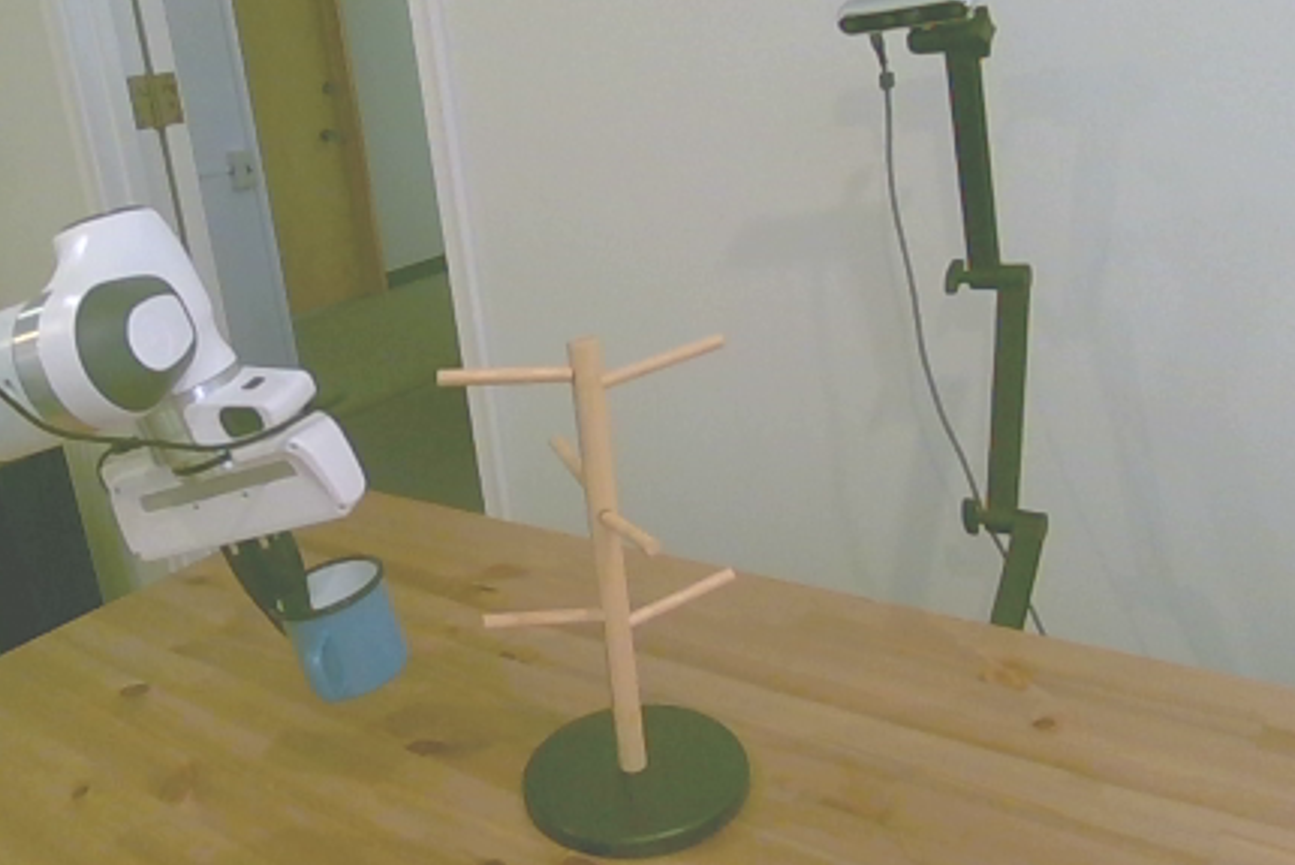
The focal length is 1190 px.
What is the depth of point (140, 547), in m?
0.904
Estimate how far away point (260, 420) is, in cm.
81.4
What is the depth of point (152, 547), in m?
0.901
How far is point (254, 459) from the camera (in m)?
0.845
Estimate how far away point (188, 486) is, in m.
0.874
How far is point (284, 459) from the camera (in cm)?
84.2
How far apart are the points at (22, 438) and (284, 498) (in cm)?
18.3
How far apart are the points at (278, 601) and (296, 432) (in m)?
0.157
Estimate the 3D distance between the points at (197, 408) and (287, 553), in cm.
13.9
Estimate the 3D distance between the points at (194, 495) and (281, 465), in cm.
8.1
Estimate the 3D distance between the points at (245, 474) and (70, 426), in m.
0.146
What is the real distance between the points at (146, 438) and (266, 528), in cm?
10.7
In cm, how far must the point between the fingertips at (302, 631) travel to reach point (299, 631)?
1.5
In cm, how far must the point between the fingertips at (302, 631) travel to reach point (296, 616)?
2.5
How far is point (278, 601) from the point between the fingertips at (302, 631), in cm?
3.4
